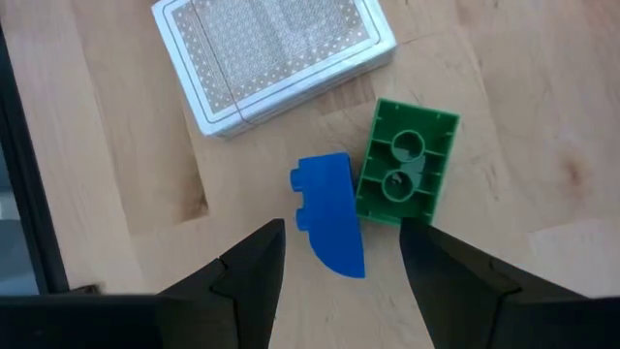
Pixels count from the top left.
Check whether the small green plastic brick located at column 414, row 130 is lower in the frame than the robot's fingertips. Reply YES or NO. NO.
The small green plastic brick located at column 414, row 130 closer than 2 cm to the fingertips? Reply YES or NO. NO.
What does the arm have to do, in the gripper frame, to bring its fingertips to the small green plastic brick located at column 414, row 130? 3.0 cm right, 2.9 cm up, 2.8 cm forward.
